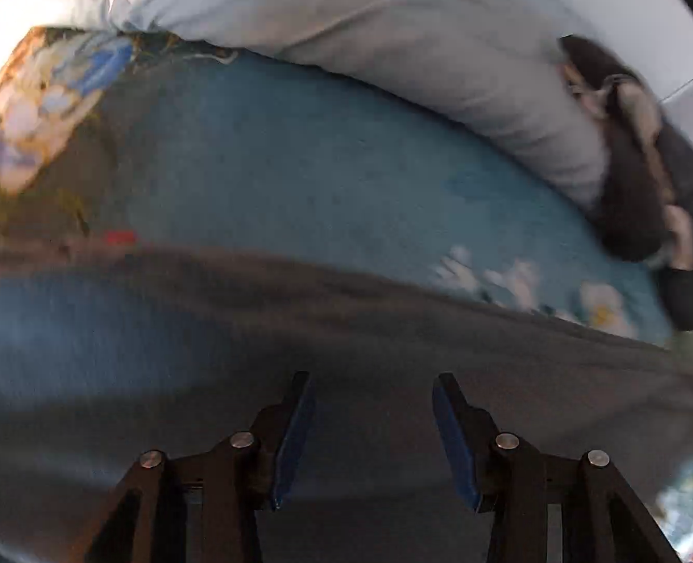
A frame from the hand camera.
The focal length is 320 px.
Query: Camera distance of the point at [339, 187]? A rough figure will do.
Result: 7 inches
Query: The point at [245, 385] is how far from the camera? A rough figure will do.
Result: 5 inches
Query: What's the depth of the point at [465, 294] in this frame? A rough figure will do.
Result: 7 inches
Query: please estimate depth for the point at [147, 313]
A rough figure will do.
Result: 5 inches
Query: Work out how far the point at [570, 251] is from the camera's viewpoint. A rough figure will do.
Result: 9 inches
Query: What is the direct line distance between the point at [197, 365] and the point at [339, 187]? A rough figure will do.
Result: 5 inches
